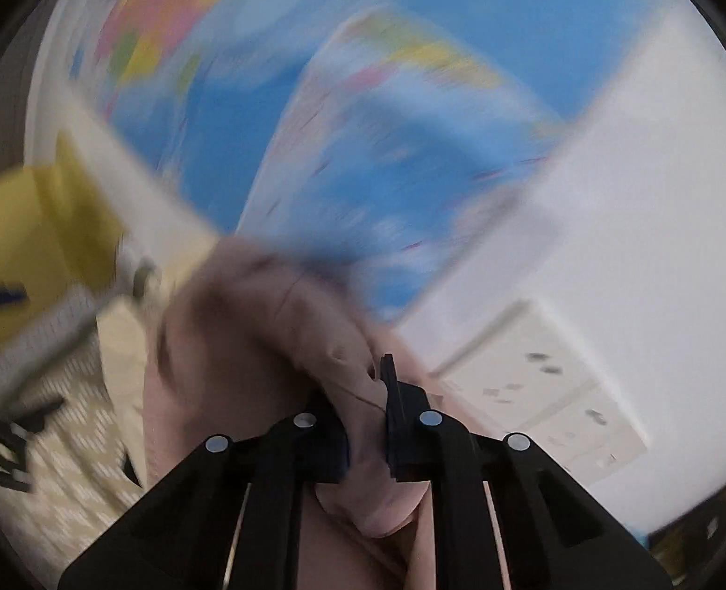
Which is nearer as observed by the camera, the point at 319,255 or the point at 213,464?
the point at 213,464

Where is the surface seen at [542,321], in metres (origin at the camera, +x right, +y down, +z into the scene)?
(0.115, 0.017, 0.159)

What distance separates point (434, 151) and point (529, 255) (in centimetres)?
8.1

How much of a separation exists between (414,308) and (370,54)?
16.7 centimetres

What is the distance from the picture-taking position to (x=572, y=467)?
18.9 cm

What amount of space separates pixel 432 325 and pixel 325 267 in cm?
8.3

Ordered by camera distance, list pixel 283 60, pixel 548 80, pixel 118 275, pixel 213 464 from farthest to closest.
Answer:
pixel 118 275, pixel 283 60, pixel 548 80, pixel 213 464

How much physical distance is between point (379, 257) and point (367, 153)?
65 mm

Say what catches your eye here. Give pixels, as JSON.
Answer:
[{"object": "pink garment", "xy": [269, 327]}]

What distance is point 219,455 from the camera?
6.4cm

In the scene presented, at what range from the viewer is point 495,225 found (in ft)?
0.491

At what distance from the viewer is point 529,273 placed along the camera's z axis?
0.500 ft

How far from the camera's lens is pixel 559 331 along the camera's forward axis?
0.157m

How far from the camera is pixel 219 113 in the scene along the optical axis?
0.176 meters

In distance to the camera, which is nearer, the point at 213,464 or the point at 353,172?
the point at 213,464

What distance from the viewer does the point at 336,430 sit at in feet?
0.268

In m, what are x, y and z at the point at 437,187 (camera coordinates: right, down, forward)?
(0.043, -0.061, 0.153)

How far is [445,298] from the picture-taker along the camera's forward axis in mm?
178
